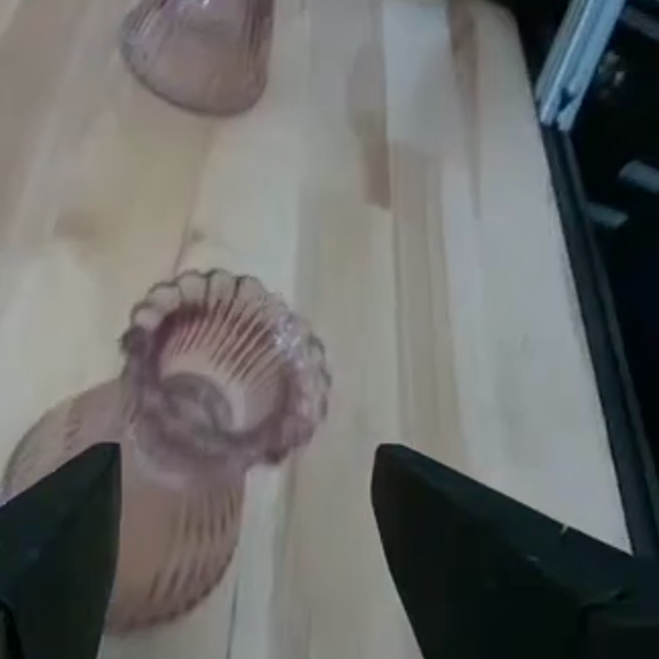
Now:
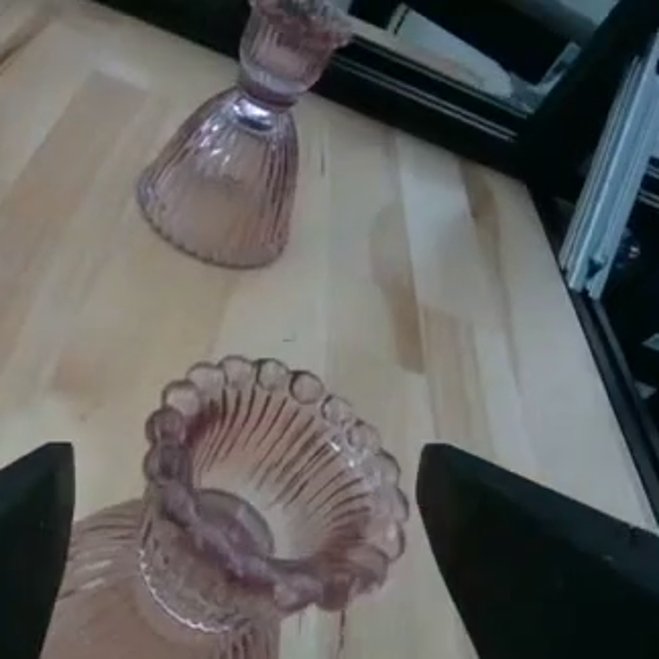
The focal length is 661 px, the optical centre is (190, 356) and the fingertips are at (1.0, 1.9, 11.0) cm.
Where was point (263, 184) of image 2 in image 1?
[240, 27]
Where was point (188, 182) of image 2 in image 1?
[169, 28]
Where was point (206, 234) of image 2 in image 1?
[188, 83]
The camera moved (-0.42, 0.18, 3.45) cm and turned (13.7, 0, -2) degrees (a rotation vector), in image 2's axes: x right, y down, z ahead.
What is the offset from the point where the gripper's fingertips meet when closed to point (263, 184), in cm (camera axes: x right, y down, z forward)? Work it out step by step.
Match in image 1: (240, 27)
Lens distortion: small
Corrected for the turn = (240, 27) rotated by (-13.7, 0, 2) degrees = (244, 208)
Parallax in y = 208 - 184 = 24 px
Pixels from centre = 208 - 356 = -148 px
Depth = (focal length * move down - pixels from centre * move ahead) / parallax = (661 * 0.18 - (-148) * 3.45) / 24 = (118.98 - (-510.6)) / 24 = 629.58 / 24 = 26.2 cm
Right of the camera = (x - centre x) * depth / focal length = (263 - 190) * 26.2 / 661 = 2.9 cm
Down from the camera = (y - centre y) * depth / focal length = (184 - 356) * 26.2 / 661 = -6.8 cm
Offset = (right, down, depth) - fingertips = (2.9, -6.8, 26.2) - (1.0, 1.9, 11.0) = (1.9, -8.7, 15.2) cm
Between the fingers? no
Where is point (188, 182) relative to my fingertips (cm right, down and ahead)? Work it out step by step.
Match in image 1: (169, 28)
Lens distortion: small
Corrected for the turn = (169, 28) rotated by (-13.7, 0, 2) degrees = (179, 207)
Parallax in y = 207 - 182 = 25 px
Pixels from centre = 207 - 356 = -149 px
Depth = (focal length * move down - pixels from centre * move ahead) / parallax = (661 * 0.18 - (-149) * 3.45) / 25 = (118.98 - (-514.05)) / 25 = 633.03 / 25 = 25.3 cm
Right of the camera = (x - centre x) * depth / focal length = (188 - 190) * 25.3 / 661 = -0.1 cm
Down from the camera = (y - centre y) * depth / focal length = (182 - 356) * 25.3 / 661 = -6.7 cm
Offset = (right, down, depth) - fingertips = (-0.1, -6.7, 25.3) - (1.0, 1.9, 11.0) = (-1.1, -8.6, 14.3) cm
Between the fingers? no
